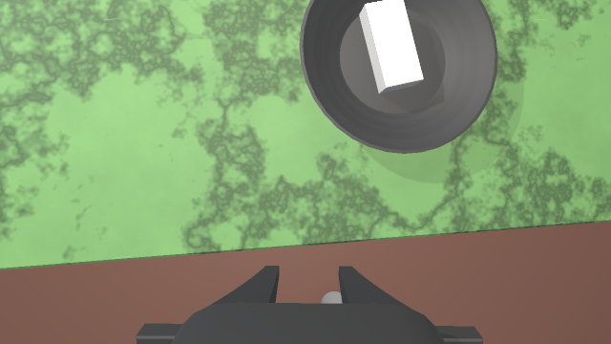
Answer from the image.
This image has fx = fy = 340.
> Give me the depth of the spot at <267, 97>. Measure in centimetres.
around 30.7 cm
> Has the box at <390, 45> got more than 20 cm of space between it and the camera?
yes
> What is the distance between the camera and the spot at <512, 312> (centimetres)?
around 124.7 cm
